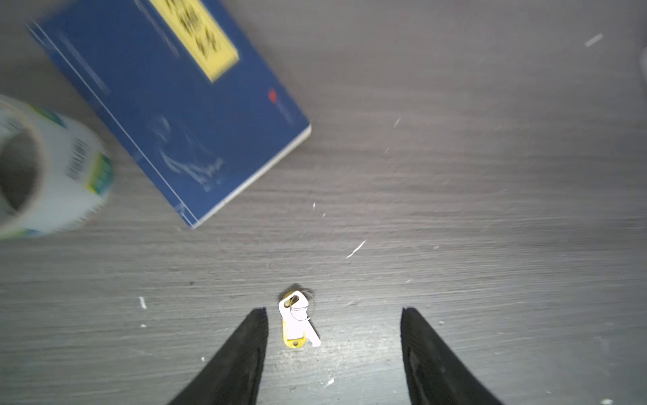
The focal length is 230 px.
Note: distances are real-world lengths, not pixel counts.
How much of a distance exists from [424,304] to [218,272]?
19.9cm

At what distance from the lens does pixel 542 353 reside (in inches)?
9.70

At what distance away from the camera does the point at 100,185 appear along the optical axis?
17.6cm

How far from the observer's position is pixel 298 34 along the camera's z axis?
8.38 inches

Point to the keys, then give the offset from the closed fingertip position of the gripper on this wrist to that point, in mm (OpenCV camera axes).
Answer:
(297, 321), offset (-30, 57, 111)

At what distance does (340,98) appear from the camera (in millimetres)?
218

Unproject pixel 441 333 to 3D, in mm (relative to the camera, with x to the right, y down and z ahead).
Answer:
(111, 132, 229)

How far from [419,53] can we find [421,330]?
24.2cm

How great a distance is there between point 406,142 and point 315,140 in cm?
9.1

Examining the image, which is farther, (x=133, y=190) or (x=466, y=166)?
(x=466, y=166)

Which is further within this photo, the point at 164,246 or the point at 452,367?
the point at 164,246

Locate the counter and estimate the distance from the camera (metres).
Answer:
[455, 210], 0.234 metres

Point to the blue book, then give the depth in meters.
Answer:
(167, 105), 0.183 meters

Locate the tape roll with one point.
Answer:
(45,164)

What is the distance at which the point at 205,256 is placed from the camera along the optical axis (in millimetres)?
197

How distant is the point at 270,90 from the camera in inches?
7.43

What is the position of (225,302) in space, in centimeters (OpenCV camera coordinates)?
(-9.4, 9.0, 19.9)

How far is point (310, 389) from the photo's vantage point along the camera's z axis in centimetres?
20.9

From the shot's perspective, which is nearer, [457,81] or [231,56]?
[231,56]

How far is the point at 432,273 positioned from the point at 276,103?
21.2 centimetres

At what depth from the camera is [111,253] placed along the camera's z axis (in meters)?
0.186
